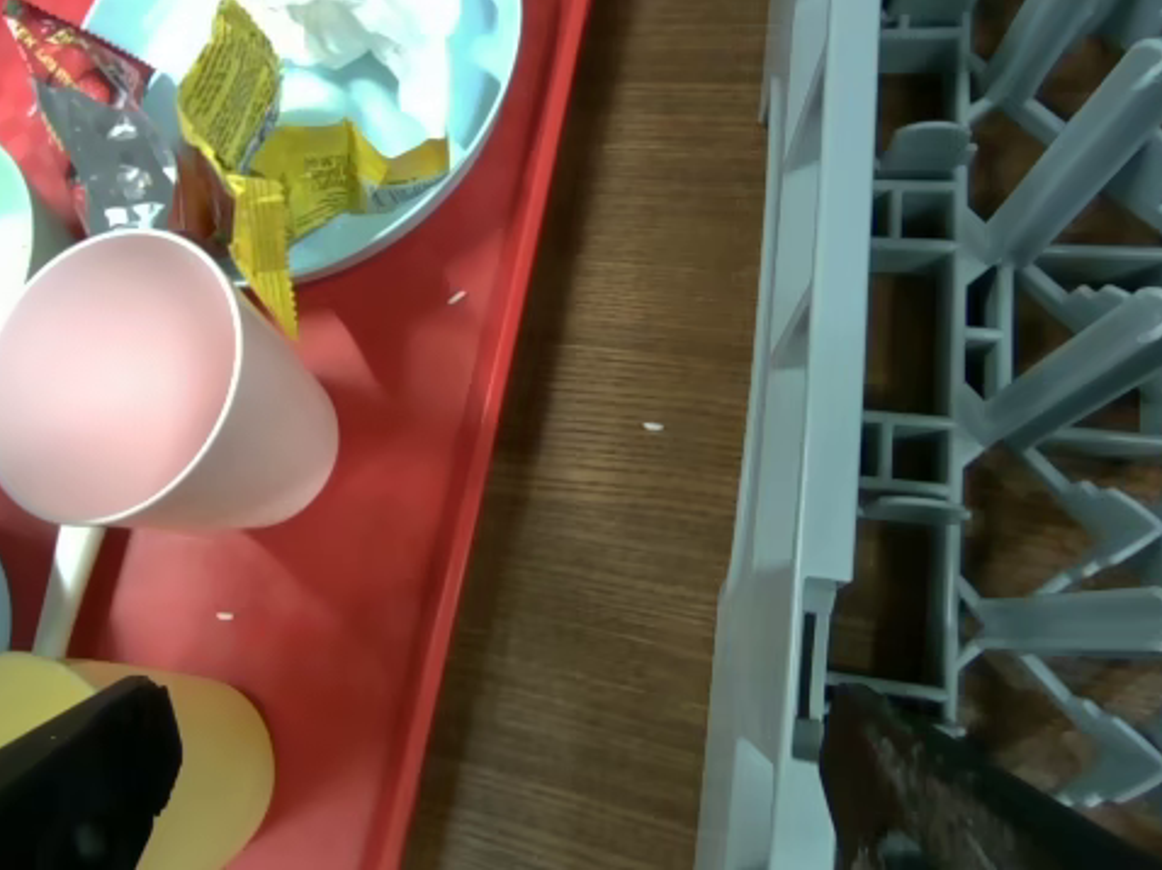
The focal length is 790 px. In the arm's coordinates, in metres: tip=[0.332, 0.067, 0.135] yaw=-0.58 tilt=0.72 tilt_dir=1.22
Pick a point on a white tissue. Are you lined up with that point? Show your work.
White tissue: at (351, 32)
Where the gripper would land, going straight down: (591, 676)
Offset right in the picture ~ -0.070 m
Offset up in the picture ~ 0.205 m
Picture right, in the arm's axes = (cos(yaw), sin(yaw)) = (cos(-0.58), sin(-0.58)) = (0.836, -0.548)
Picture up, in the arm's axes = (-sin(yaw), cos(yaw)) = (0.548, 0.836)
Move = offset right * picture right + offset up * picture up = -0.070 * (0.836, -0.548) + 0.205 * (0.548, 0.836) = (0.054, 0.210) m
Goal = tip + move = (0.332, 0.067) + (0.054, 0.210) = (0.386, 0.277) m
Length of the move = sqrt(0.054**2 + 0.210**2) = 0.217 m
Lined up (within 0.02 m)? 0.217 >= 0.02, so no
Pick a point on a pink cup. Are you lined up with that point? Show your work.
Pink cup: at (149, 382)
Where the gripper would land, going straight down: (591, 676)
Offset right in the picture ~ -0.120 m
Offset up in the picture ~ 0.081 m
Picture right, in the arm's axes = (cos(yaw), sin(yaw)) = (cos(-0.58), sin(-0.58)) = (0.836, -0.548)
Picture up, in the arm's axes = (-sin(yaw), cos(yaw)) = (0.548, 0.836)
Move = offset right * picture right + offset up * picture up = -0.120 * (0.836, -0.548) + 0.081 * (0.548, 0.836) = (-0.056, 0.133) m
Goal = tip + move = (0.332, 0.067) + (-0.056, 0.133) = (0.276, 0.200) m
Length of the move = sqrt((-0.056)**2 + 0.133**2) = 0.144 m
Lined up (within 0.02 m)? 0.144 >= 0.02, so no
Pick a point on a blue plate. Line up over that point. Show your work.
Blue plate: at (402, 105)
Where the gripper would land, going straight down: (591, 676)
Offset right in the picture ~ -0.056 m
Offset up in the picture ~ 0.184 m
Picture right, in the arm's axes = (cos(yaw), sin(yaw)) = (cos(-0.58), sin(-0.58)) = (0.836, -0.548)
Picture up, in the arm's axes = (-sin(yaw), cos(yaw)) = (0.548, 0.836)
Move = offset right * picture right + offset up * picture up = -0.056 * (0.836, -0.548) + 0.184 * (0.548, 0.836) = (0.054, 0.185) m
Goal = tip + move = (0.332, 0.067) + (0.054, 0.185) = (0.386, 0.252) m
Length of the move = sqrt(0.054**2 + 0.185**2) = 0.193 m
Lined up to begin with (within 0.02 m)? 0.193 >= 0.02, so no
